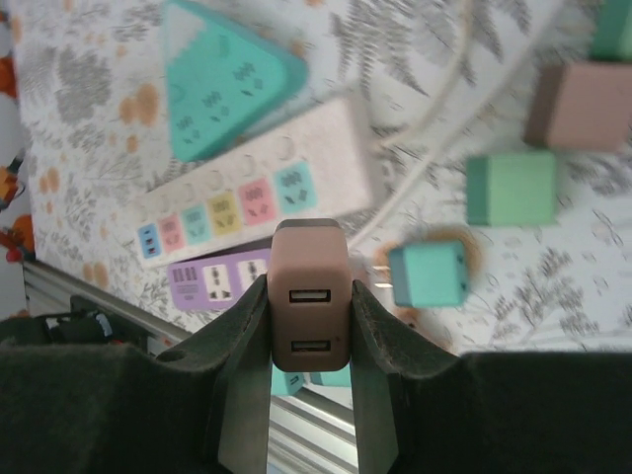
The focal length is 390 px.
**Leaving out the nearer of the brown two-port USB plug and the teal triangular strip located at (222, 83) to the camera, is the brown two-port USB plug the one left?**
no

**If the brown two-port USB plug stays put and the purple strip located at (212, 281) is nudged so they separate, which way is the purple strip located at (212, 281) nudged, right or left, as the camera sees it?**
left

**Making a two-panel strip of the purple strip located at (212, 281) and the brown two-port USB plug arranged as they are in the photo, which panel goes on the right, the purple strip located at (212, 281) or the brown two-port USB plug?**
the brown two-port USB plug

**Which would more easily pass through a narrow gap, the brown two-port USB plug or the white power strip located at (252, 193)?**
the brown two-port USB plug

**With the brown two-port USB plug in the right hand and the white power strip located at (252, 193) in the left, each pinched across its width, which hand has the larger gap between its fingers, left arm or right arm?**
left arm

